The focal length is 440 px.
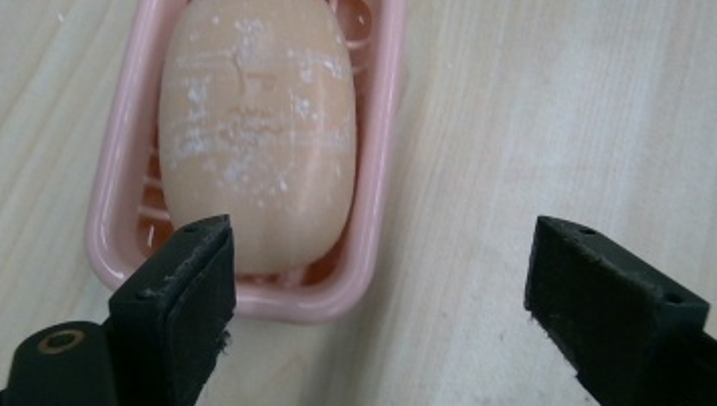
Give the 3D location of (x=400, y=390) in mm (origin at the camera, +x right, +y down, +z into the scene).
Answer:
(15, 65, 150)

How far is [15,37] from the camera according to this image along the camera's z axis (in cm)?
16.7

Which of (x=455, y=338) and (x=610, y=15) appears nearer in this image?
(x=455, y=338)

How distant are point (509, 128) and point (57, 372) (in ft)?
0.519

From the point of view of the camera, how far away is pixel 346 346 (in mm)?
152

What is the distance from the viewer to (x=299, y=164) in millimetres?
118

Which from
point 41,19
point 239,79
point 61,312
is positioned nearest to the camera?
point 239,79

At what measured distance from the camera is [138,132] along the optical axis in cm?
13.3

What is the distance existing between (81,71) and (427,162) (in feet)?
0.449

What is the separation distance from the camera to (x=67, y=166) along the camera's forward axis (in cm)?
15.9

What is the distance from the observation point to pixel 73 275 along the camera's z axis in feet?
0.496

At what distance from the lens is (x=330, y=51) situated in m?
0.127

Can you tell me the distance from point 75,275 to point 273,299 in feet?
0.269

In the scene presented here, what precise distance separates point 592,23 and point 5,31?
0.232m

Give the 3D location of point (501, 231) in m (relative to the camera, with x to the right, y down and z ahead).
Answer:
(0.052, 0.010, 0.162)

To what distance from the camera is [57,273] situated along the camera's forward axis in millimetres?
151

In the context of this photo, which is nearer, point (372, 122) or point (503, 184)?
point (372, 122)
